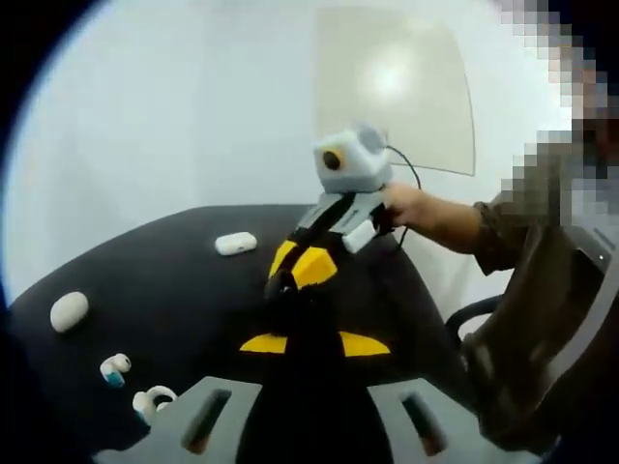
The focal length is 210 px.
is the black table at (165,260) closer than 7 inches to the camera nope
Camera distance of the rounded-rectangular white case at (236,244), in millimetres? approx. 267 millimetres
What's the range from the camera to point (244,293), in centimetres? approx. 17.9 centimetres
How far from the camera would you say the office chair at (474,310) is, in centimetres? approx. 33.6 centimetres
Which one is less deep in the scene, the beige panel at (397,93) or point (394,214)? point (394,214)
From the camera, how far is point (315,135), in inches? approx. 24.1 inches
